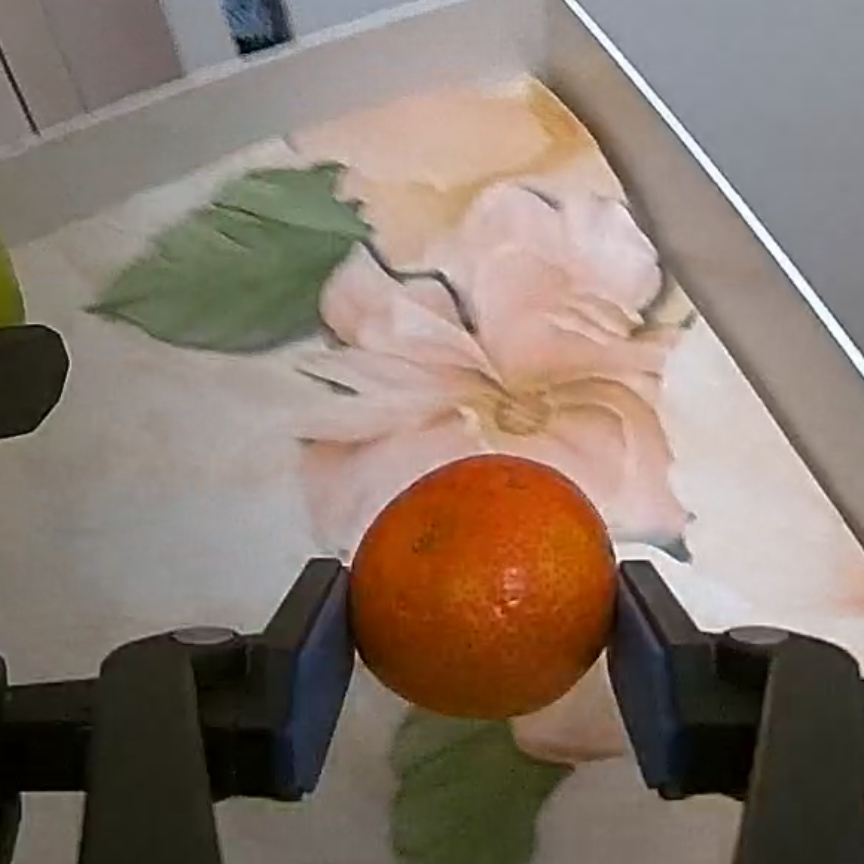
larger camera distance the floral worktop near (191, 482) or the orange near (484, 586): the floral worktop
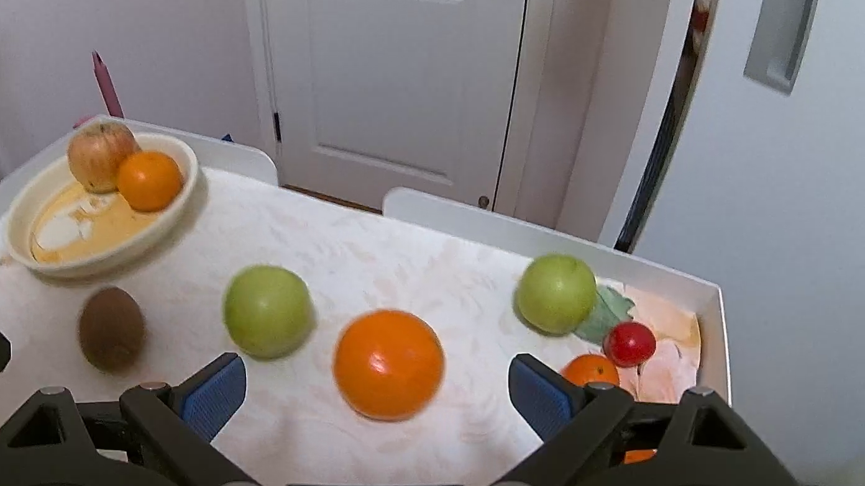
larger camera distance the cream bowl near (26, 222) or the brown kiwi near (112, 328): the cream bowl
